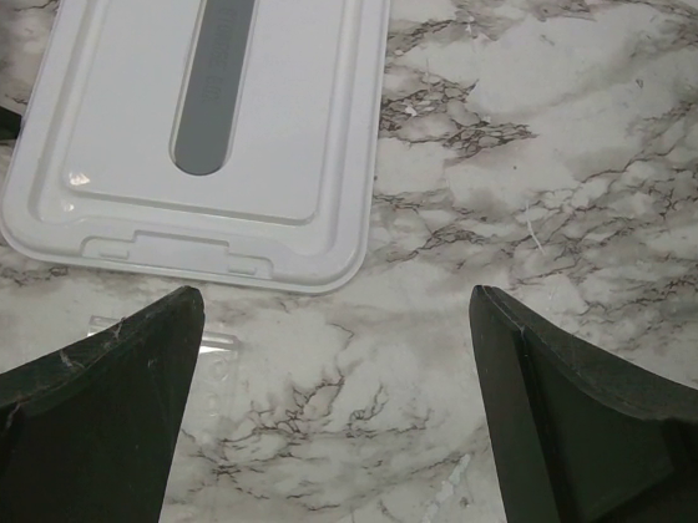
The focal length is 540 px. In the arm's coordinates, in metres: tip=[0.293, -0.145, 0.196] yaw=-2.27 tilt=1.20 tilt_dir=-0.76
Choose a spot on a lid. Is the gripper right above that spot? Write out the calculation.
Lid: at (193, 168)
Going straight down, the gripper lands at: (304, 359)
Error right in the picture: about -0.071 m
Error up in the picture: about 0.110 m
Picture right, in the arm's axes = (cos(yaw), sin(yaw)) = (cos(-2.27), sin(-2.27)) = (-0.644, -0.765)
Picture up, in the arm's axes = (-sin(yaw), cos(yaw)) = (0.765, -0.644)
Move = error right * picture right + error up * picture up = -0.071 * (-0.644, -0.765) + 0.110 * (0.765, -0.644) = (0.130, -0.017) m
Target = tip + move = (0.293, -0.145) + (0.130, -0.017) = (0.423, -0.162) m
Distance to move = sqrt(0.130^2 + (-0.017)^2) = 0.131 m
Lined up (within 0.02 m)? 0.131 >= 0.02, so no
